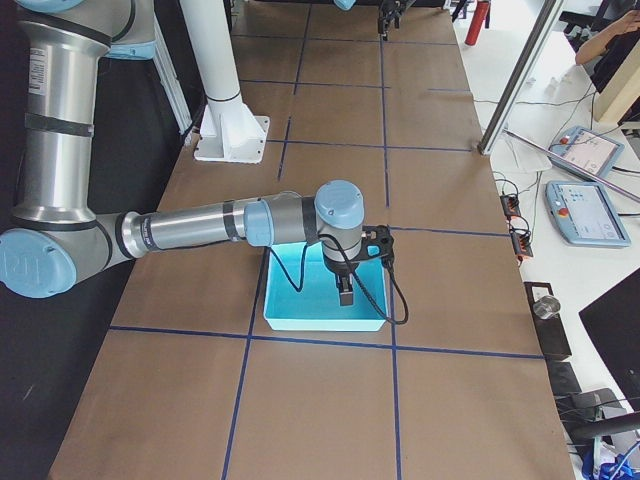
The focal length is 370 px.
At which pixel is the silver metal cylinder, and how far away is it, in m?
(548, 306), 1.090 m
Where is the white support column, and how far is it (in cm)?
(229, 131), 137.1 cm
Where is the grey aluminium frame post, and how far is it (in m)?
(546, 16), 1.029 m
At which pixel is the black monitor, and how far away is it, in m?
(612, 320), 0.906 m
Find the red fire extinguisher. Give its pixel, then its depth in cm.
(480, 15), 195.5 cm
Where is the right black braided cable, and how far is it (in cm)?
(298, 287), 110.4 cm
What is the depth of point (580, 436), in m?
0.96
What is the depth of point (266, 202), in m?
0.60
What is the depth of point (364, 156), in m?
1.44
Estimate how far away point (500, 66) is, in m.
1.97
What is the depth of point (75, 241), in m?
0.59
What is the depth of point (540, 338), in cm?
104.6
